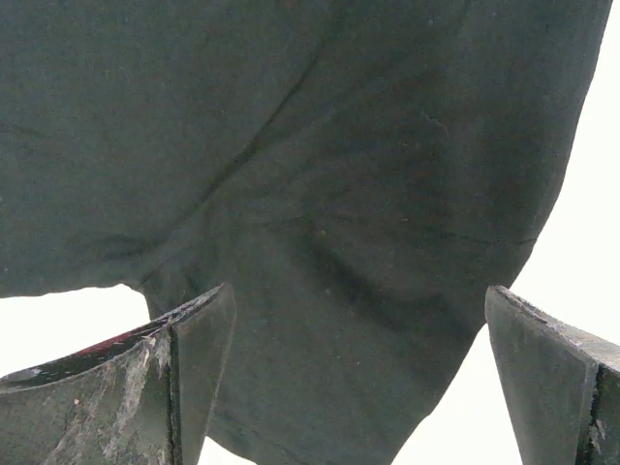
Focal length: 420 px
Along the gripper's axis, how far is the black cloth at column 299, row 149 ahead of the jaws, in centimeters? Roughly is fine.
Around 8 cm to go.

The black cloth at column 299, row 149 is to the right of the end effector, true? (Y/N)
N.

